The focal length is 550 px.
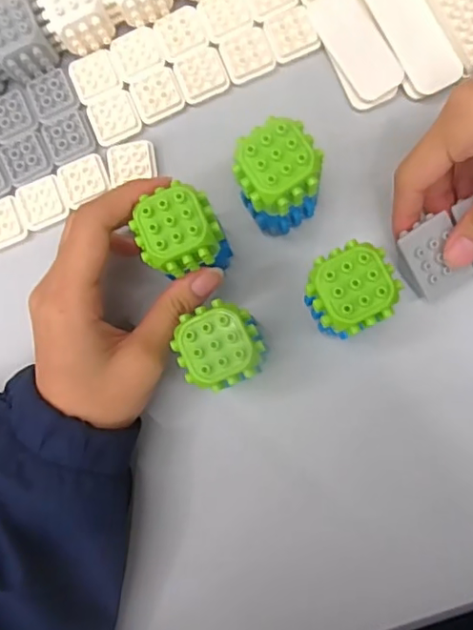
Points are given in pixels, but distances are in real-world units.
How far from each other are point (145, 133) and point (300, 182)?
0.411ft

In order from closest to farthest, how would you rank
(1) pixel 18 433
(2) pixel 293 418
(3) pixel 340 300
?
(3) pixel 340 300
(1) pixel 18 433
(2) pixel 293 418

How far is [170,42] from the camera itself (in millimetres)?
323

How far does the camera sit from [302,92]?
0.318 metres

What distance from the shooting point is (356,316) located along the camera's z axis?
0.753ft

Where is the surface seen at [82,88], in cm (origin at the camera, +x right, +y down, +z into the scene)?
(-9.1, -13.4, 32.7)

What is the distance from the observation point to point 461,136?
0.748ft

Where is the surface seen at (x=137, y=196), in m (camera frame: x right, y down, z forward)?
(-0.045, -0.054, 0.253)

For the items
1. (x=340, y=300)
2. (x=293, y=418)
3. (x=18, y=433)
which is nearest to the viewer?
(x=340, y=300)

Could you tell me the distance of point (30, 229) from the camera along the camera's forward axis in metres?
0.322

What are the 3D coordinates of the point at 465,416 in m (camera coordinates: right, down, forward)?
(0.124, 0.055, 0.292)

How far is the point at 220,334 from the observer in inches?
9.29

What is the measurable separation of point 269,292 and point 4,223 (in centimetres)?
16.1

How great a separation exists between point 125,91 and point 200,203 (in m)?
0.121

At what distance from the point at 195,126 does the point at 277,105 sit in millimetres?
49

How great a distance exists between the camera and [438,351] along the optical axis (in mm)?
296

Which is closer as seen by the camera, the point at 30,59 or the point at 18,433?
the point at 18,433

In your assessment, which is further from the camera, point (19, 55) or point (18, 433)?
point (19, 55)

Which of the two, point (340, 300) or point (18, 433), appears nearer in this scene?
point (340, 300)

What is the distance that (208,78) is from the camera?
1.043 ft

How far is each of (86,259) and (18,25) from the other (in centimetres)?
15.7

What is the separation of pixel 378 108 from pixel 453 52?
0.151 feet

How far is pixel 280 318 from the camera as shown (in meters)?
0.309
